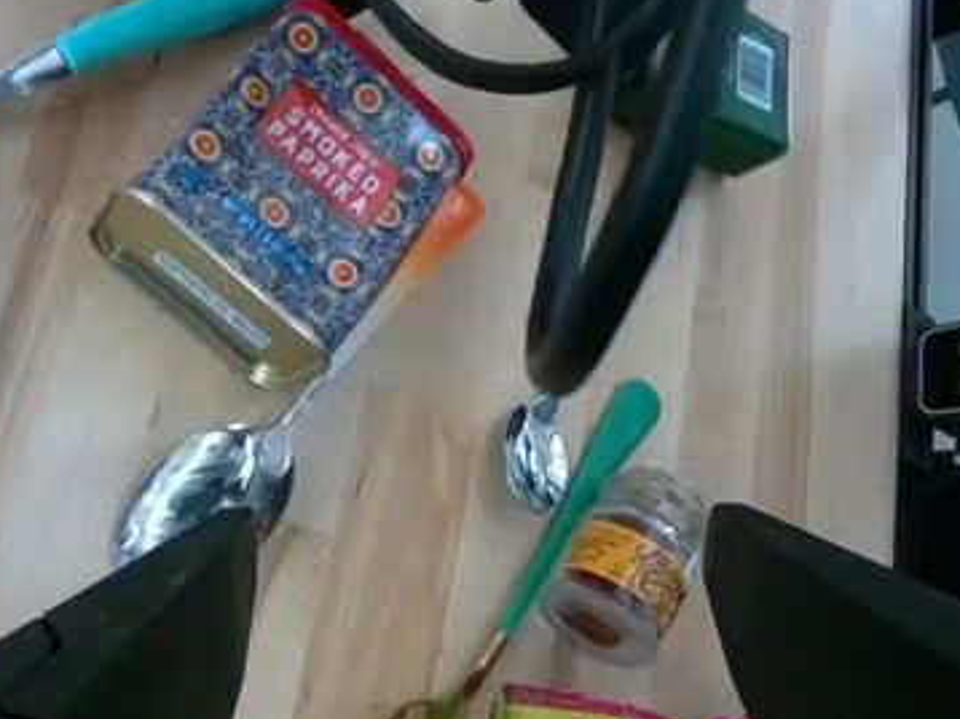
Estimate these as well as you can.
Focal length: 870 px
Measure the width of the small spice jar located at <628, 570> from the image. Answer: 3.7cm
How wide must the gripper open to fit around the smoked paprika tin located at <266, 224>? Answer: 5.9cm
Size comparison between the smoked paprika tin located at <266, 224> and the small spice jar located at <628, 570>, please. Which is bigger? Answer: The smoked paprika tin
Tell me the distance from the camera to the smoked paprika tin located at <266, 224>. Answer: 21.0cm
